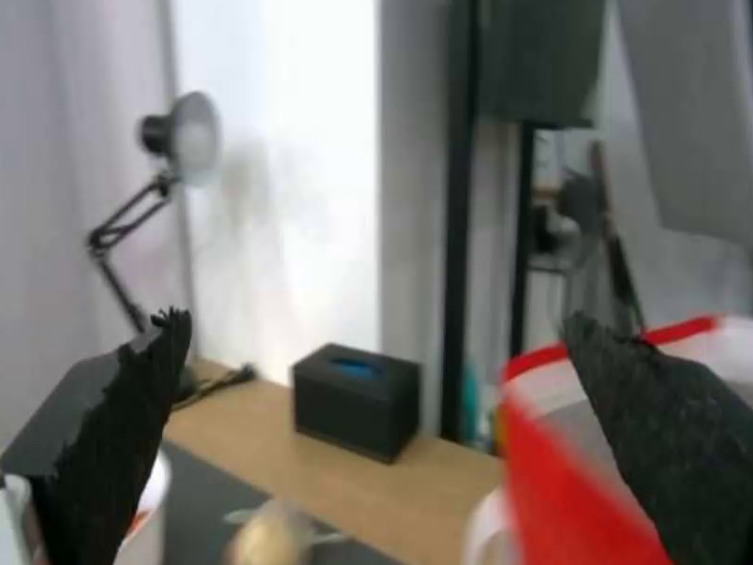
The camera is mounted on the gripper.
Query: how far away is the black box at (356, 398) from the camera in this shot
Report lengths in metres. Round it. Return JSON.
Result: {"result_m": 0.74}
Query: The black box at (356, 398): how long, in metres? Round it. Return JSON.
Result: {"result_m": 0.22}
